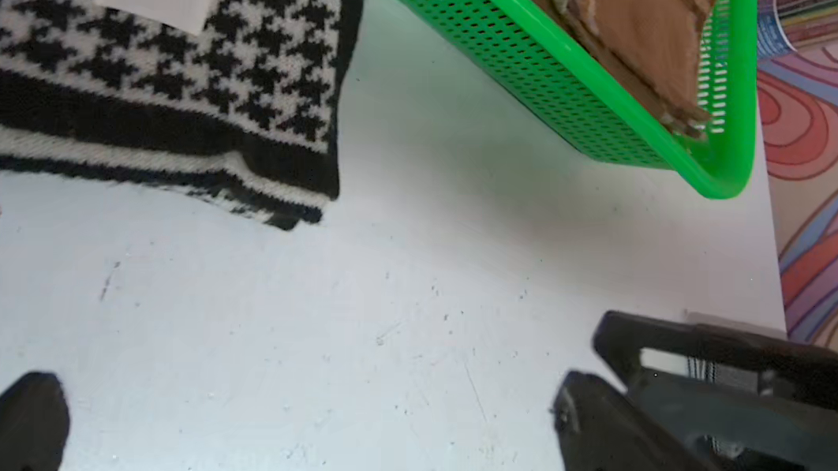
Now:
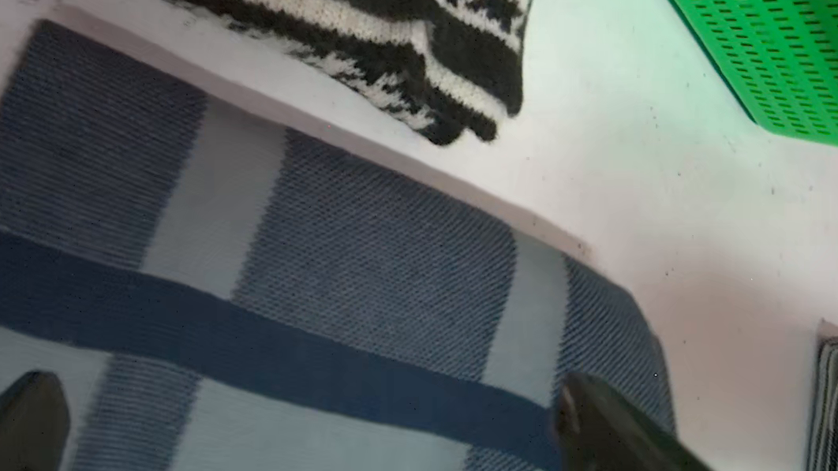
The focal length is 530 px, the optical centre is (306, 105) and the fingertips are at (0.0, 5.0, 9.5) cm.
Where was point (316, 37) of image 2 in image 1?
[150, 178]
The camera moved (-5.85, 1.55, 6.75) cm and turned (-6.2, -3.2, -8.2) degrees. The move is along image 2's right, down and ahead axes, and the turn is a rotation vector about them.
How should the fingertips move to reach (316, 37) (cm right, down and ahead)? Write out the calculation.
In image 1: (150, 178)
Lens distortion: small
Without the rotation = (150, 178) rotated by (6.2, 3.2, 8.2) degrees = (178, 99)
Disparity in x = 178 − 316 = -138 px
Pixels from centre = 178 − 306 = -128 px
Depth = (focal length × move right − pixels from centre × move ahead) / disparity = (530 × (-5.85) − (-128) × 6.75) / (-138) = (-3100.5 − (-864)) / (-138) = -2236.5 / (-138) = 16.2 cm
Right of the camera = (x − centre x) × depth / focal length = (316 − 306) × 16.2 / 530 = 0.3 cm
Down from the camera = (y − centre y) × depth / focal length = (37 − 105) × 16.2 / 530 = -2.1 cm
From the fingertips = (right, down, depth) − fingertips = (0.3, -2.1, 16.2) − (0.0, 5.0, 9.5) = (0.3, -7.1, 6.7) cm
Would closing now pinch that exact spot? no
